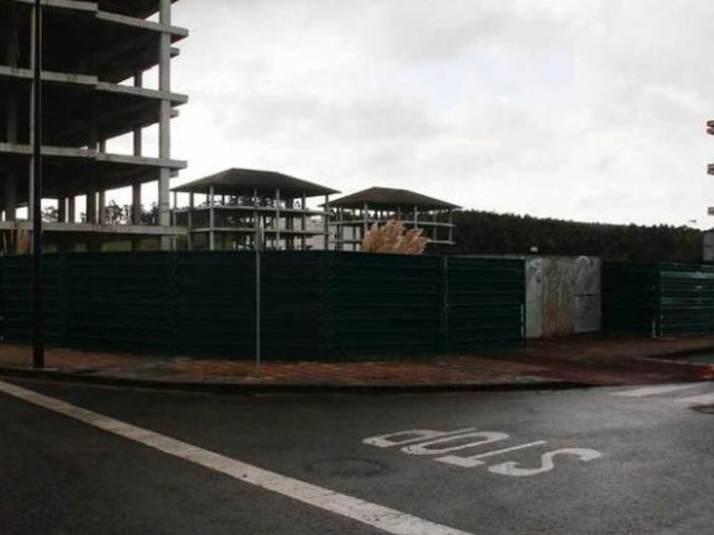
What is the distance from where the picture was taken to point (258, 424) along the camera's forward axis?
8.57 m

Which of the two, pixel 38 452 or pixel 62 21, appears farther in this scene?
pixel 62 21

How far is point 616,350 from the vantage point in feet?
56.2

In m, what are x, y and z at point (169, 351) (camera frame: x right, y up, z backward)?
(-3.47, -1.57, -14.57)

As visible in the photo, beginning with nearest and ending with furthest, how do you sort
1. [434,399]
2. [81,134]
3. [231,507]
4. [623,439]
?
[231,507] < [623,439] < [434,399] < [81,134]

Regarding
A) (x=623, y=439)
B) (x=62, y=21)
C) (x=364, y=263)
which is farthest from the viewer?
(x=62, y=21)

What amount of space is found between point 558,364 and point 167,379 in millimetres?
7123

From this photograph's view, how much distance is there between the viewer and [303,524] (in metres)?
5.00

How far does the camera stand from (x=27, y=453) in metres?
6.87

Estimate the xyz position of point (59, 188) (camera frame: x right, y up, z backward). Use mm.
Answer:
(-20130, 5311, -52654)

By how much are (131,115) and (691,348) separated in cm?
3770

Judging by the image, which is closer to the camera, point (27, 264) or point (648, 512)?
point (648, 512)

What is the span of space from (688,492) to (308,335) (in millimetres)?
8482

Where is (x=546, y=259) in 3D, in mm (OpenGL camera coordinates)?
(4465, 195, -19294)

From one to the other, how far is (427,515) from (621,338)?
15800 millimetres

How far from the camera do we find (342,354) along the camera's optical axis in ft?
45.9

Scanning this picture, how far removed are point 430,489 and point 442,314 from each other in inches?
377

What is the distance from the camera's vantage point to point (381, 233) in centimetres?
1928

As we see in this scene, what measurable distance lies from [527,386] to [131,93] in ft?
116

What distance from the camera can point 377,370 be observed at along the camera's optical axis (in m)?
12.9

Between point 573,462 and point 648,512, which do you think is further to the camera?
point 573,462

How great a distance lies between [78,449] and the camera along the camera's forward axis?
23.2 ft

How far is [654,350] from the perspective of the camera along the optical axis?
17276mm
